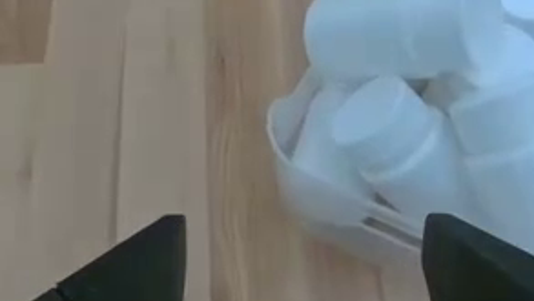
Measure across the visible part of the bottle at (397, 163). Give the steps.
Actual span ≈ 3.7 cm
Edges: (372, 185), (445, 124)
Span in the image = sqrt((445 - 372)^2 + (185 - 124)^2) = 95 px
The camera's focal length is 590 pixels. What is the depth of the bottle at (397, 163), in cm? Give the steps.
Distance from the camera = focal length * actual span / span in the image = 590 * 3.7 / 95 = 23.0 cm
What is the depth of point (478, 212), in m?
0.227
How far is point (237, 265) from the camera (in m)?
0.274
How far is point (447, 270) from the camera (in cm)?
9.4
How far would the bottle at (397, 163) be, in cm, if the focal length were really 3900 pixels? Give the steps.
Distance from the camera = focal length * actual span / span in the image = 3900 * 3.7 / 95 = 151.9 cm
